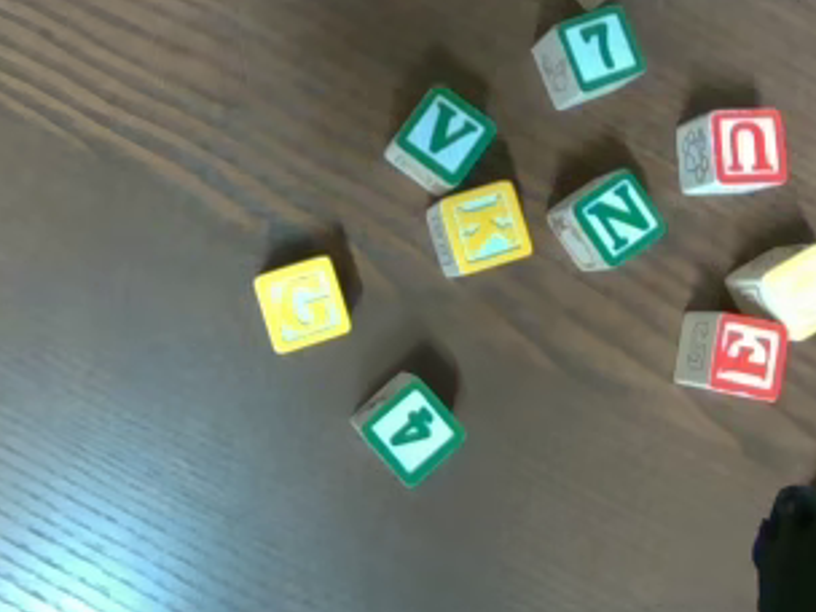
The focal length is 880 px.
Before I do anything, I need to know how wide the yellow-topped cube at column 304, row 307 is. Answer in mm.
30 millimeters

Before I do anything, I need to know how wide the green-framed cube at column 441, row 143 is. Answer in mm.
31 millimeters

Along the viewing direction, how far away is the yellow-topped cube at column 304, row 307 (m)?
0.327 meters

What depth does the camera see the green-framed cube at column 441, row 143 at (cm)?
33.6 centimeters

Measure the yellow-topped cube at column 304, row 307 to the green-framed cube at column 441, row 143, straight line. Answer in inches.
3.2 inches

